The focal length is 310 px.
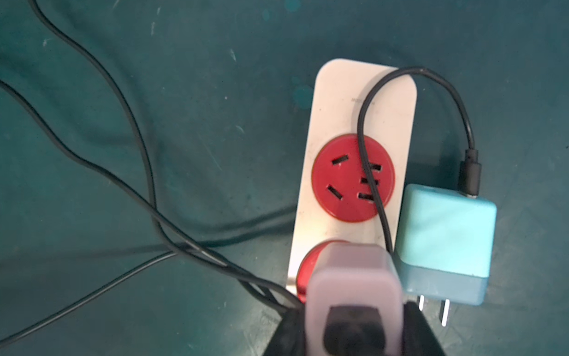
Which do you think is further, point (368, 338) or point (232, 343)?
point (232, 343)

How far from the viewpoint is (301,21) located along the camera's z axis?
0.528 feet

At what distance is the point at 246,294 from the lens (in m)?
0.183

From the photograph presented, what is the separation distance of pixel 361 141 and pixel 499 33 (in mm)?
95

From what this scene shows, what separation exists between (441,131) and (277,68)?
0.306ft

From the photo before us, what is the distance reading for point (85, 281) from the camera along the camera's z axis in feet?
0.659

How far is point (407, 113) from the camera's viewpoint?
0.133 metres

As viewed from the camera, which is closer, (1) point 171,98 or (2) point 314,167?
(2) point 314,167

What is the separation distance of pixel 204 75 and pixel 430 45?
0.122 m

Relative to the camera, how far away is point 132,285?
0.196 metres

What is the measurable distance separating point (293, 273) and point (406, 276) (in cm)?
5.2

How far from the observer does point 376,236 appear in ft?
0.461

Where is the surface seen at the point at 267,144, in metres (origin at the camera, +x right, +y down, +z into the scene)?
(-0.008, -0.018, 0.172)

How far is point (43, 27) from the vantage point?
0.189 m

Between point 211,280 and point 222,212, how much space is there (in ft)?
0.118

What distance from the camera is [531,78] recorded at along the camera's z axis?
14.0 centimetres

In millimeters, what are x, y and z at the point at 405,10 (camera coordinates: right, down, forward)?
(64, -82, 149)

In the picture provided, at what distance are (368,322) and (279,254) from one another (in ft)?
0.366

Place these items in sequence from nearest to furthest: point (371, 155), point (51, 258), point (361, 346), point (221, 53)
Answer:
point (361, 346) < point (371, 155) < point (221, 53) < point (51, 258)

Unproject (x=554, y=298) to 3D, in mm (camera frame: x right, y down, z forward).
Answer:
(147, 62, 150)

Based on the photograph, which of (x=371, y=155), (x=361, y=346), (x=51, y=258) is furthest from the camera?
(x=51, y=258)

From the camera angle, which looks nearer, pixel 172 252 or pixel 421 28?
pixel 421 28

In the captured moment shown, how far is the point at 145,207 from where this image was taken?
0.181 m
